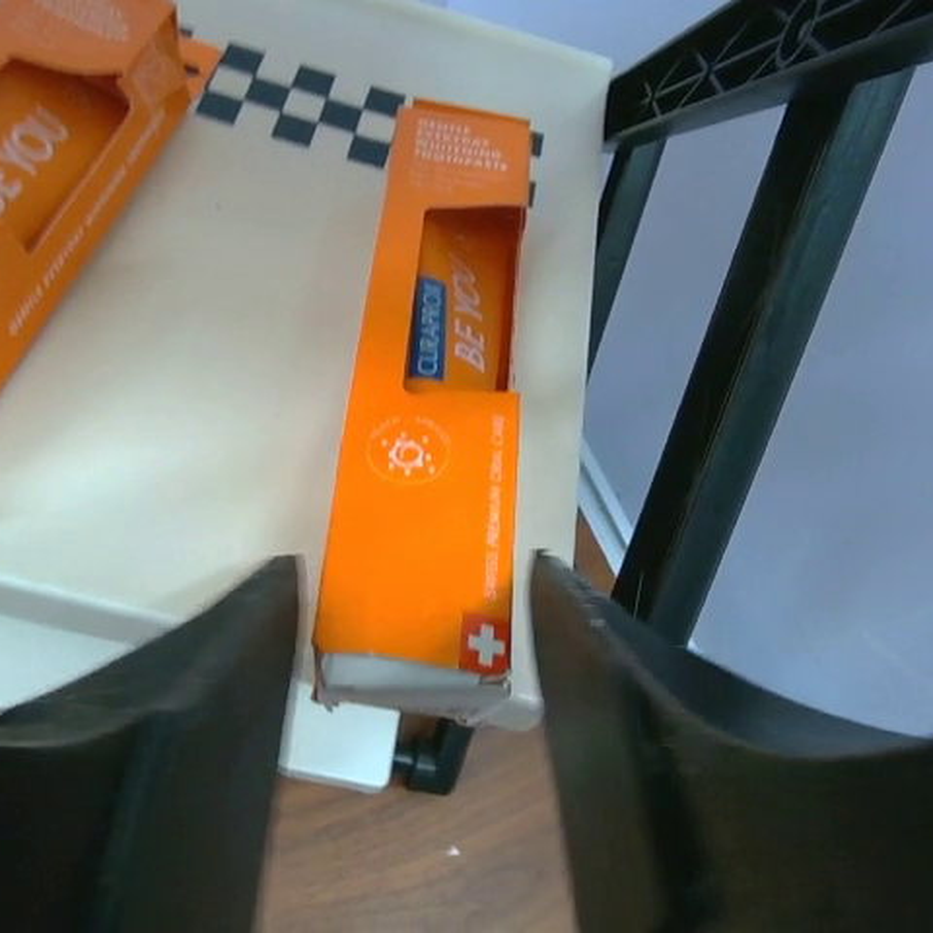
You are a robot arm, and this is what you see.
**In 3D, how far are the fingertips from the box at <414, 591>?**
The fingertips are 1.4 centimetres from the box at <414, 591>.

